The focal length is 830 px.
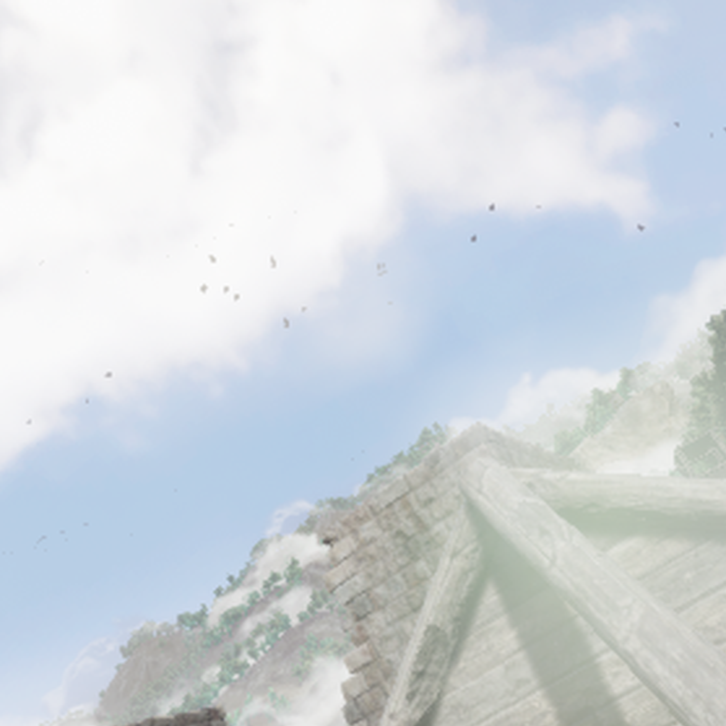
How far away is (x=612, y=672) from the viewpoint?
22.4 ft

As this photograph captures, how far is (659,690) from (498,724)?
3303mm

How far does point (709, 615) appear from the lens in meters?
6.45

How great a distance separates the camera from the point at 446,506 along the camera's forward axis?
53.4ft

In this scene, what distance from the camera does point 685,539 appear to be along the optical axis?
21.8 feet

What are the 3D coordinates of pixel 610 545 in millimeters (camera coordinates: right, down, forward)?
(2157, 1596, 7012)

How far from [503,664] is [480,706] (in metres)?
0.45

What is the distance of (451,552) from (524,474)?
3.26ft

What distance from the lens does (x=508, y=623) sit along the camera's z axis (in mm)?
7447

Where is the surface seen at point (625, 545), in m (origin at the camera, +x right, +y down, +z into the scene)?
(2.27, 1.58, 6.93)

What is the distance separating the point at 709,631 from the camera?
643cm

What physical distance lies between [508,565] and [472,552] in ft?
1.19

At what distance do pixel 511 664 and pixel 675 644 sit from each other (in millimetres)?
3163

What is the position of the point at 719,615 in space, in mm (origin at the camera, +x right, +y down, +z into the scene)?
(2857, 2032, 6402)

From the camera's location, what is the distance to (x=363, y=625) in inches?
658

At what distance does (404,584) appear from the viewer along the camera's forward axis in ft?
53.9

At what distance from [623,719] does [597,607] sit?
2.26m

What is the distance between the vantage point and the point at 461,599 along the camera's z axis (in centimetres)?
756
